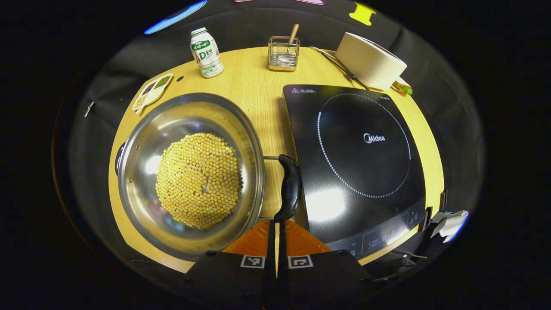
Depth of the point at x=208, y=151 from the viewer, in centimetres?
about 22 cm

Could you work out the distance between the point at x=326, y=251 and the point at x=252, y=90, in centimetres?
about 33 cm

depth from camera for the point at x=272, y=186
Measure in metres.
about 0.21 m

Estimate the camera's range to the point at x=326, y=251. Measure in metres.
about 0.07 m

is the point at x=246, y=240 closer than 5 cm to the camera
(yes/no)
no

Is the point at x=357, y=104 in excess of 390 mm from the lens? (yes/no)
no

